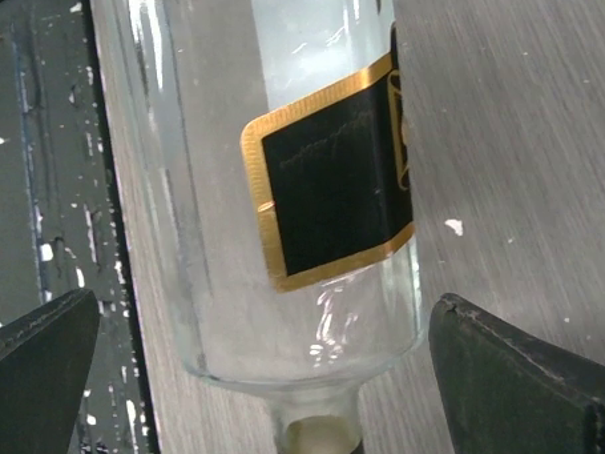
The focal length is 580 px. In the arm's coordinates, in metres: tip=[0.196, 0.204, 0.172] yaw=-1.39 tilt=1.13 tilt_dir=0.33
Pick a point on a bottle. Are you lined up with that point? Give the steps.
Bottle: at (242, 0)
Where the gripper would land if lowered straight down: (257, 304)
Error right in the picture ≈ 0.012 m (as if seen from straight overhead; perspective puts the point's pixel left of the landing spot)
Error up in the picture ≈ 0.057 m
Picture right, in the arm's axes = (cos(yaw), sin(yaw)) = (cos(-1.39), sin(-1.39)) = (0.180, -0.984)
Picture up, in the arm's axes = (-sin(yaw), cos(yaw)) = (0.984, 0.180)
Move = error right × picture right + error up × picture up = 0.012 × (0.180, -0.984) + 0.057 × (0.984, 0.180) = (0.058, -0.002) m
New position = tip + move = (0.196, 0.204) + (0.058, -0.002) = (0.254, 0.202) m
Length of the move = √(0.058² + (-0.002)²) = 0.058 m
Lined up (within 0.02 m)? 0.058 ≥ 0.02, so no
